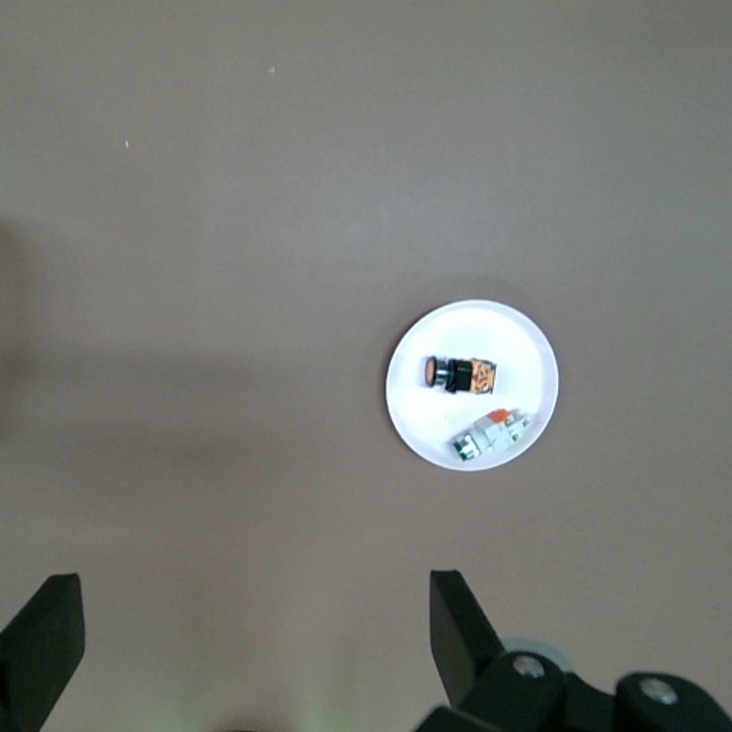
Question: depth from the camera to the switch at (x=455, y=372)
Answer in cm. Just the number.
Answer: 61.8

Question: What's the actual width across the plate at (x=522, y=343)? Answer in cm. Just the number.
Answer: 18.4

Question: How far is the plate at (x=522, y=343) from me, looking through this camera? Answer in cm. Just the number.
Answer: 62.9

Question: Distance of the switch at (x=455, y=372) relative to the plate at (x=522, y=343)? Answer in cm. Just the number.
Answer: 8.2

